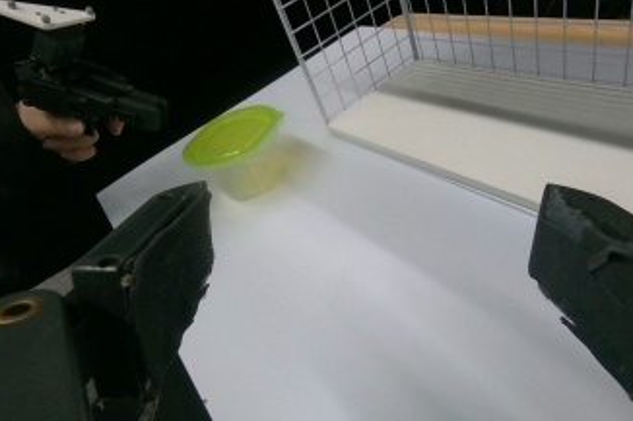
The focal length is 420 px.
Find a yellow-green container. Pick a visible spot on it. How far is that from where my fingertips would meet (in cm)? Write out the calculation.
Where the fingertips would meet: at (362, 212), depth ≈ 11.2 cm
Yellow-green container: at (232, 150), depth ≈ 41.5 cm
Ahead = object depth - fingertip depth = 41.5 - 11.2 = 30.3 cm
Right of the fingertips ≈ -10.4 cm
Down from the fingertips ≈ -4.3 cm
Straight-line distance = sqrt(ahead^2 + right^2 + down^2) = sqrt(30.3^2 + (-10.4)^2 + (-4.3)^2) = 32.3 cm
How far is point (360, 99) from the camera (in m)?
0.52
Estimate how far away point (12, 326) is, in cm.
5.7
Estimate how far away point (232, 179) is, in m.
0.42
